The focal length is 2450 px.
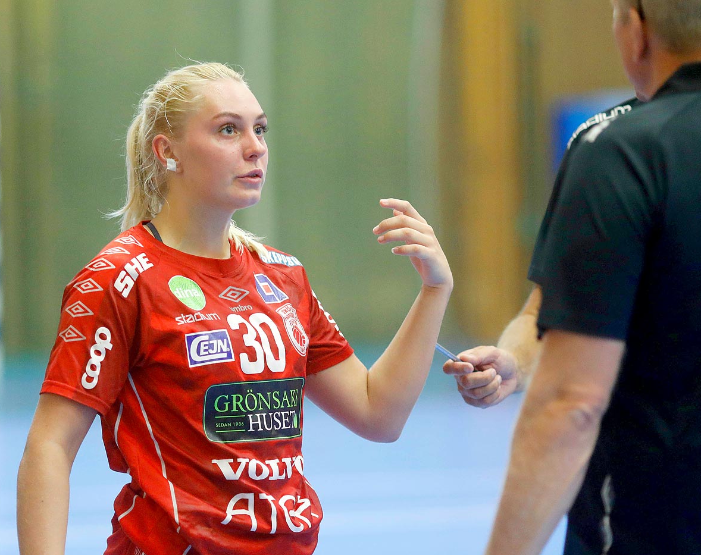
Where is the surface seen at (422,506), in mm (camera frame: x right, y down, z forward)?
(397, 1270, 13566)

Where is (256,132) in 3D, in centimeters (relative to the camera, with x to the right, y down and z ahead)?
(-20, -30, 516)

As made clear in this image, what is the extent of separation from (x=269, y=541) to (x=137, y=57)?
2226cm

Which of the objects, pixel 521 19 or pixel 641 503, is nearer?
pixel 641 503

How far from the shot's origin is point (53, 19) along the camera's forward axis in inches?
1062

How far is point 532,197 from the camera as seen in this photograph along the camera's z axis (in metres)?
28.4

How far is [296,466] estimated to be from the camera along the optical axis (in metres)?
4.83

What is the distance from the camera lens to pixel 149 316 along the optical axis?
15.1 ft

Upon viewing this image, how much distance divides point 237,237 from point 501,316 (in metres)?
22.8

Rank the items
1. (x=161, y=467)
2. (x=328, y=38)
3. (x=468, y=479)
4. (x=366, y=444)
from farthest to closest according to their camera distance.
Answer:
(x=328, y=38), (x=366, y=444), (x=468, y=479), (x=161, y=467)

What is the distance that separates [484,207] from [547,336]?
24548 millimetres

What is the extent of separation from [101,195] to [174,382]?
22508 mm

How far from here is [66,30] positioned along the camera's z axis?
88.3 ft

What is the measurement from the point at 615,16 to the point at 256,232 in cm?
2179

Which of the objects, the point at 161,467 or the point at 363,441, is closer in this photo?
the point at 161,467

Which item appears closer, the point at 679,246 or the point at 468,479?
the point at 679,246

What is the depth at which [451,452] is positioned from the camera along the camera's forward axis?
16494mm

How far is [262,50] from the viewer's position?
87.7 feet

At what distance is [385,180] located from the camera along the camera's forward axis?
27482 mm

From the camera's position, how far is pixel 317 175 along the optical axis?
27416mm

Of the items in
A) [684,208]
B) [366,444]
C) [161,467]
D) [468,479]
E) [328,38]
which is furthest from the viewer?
[328,38]

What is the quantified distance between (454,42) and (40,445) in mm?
23886

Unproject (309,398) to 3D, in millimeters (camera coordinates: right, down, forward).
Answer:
(-87, 255, 5163)
